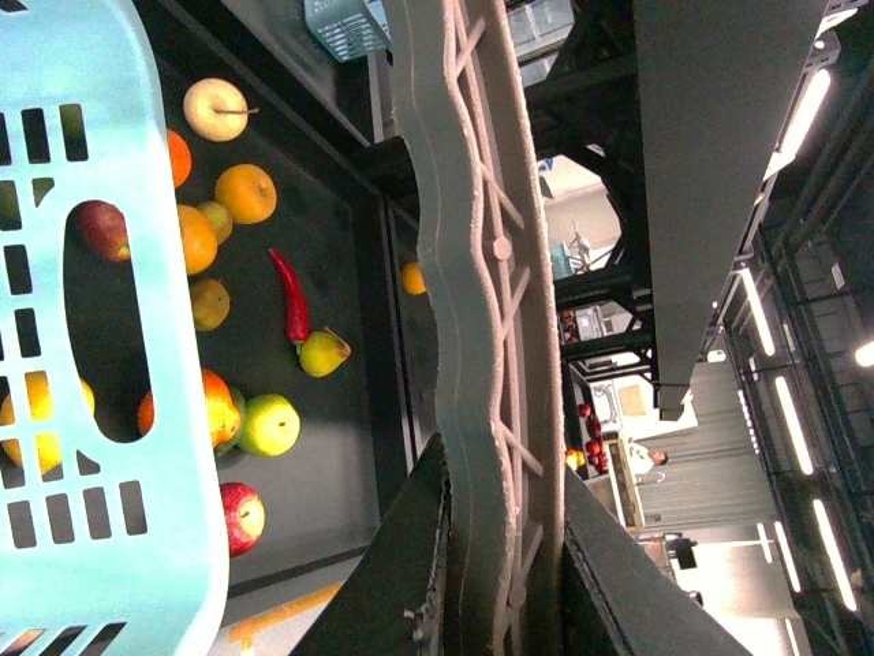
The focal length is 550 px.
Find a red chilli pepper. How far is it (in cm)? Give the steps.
Location: (295, 306)
Endpoints: (282, 256), (301, 343)
Span in pixels = sqrt((301 - 282)^2 + (343 - 256)^2) = 89 px
Actual span: about 13.8 cm
Depth = focal length * actual span / span in pixels = 550 * 13.8 / 89 = 85.3 cm
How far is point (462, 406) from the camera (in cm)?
7.0
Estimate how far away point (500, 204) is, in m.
0.075
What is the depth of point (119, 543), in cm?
23.4
